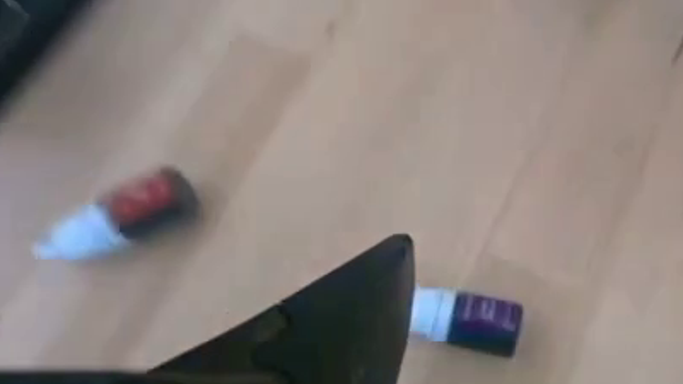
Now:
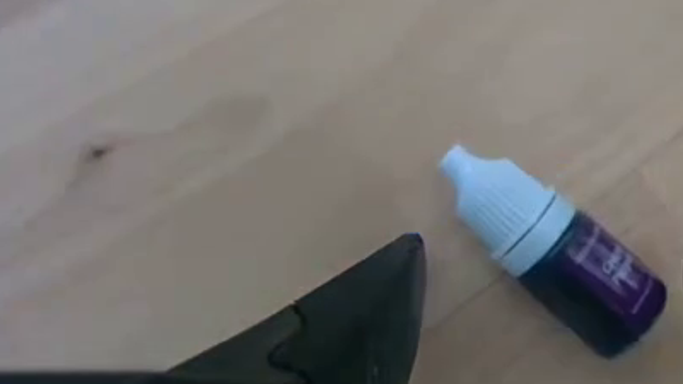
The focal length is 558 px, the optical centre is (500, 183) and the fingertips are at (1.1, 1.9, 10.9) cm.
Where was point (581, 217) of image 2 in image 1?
[460, 294]
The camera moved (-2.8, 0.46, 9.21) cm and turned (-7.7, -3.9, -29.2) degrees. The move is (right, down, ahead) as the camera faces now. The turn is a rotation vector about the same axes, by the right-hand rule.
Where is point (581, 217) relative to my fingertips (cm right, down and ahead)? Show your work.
Match in image 1: (460, 294)
Lens distortion: small
With the camera's turn undone = (460, 294) rotated by (7.7, 3.9, 29.2) degrees = (467, 197)
Parallax in x = 467 - 581 = -114 px
Pixels from centre = 467 - 500 = -33 px
Depth = (focal length * move right - pixels from centre * move ahead) / parallax = (558 * (-2.8) - (-33) * 9.21) / (-114) = (-1562.4 - (-303.93)) / (-114) = -1258.47 / (-114) = 11.0 cm
Right of the camera = (x - centre x) * depth / focal length = (581 - 500) * 11.0 / 558 = 1.6 cm
Down from the camera = (y - centre y) * depth / focal length = (217 - 183) * 11.0 / 558 = 0.7 cm
From the fingertips = (right, down, depth) - fingertips = (1.6, 0.7, 11.0) - (1.1, 1.9, 10.9) = (0.5, -1.2, 0.1) cm
Would the fingertips close on that exact spot? maybe
